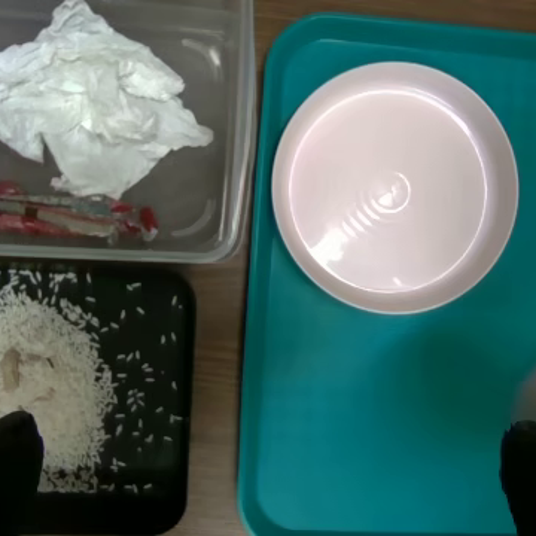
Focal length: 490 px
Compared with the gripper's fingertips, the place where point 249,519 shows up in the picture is lower.
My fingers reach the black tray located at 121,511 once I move 11.5 centimeters to the left, 25.4 centimeters down and 17.6 centimeters forward.
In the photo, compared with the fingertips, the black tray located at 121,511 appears lower.
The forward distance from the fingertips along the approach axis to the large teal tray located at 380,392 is 23.0 centimeters.
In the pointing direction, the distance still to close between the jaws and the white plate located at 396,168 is 30.3 centimeters.
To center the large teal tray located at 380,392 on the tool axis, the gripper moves 8.4 centimeters to the right and 18.3 centimeters down.
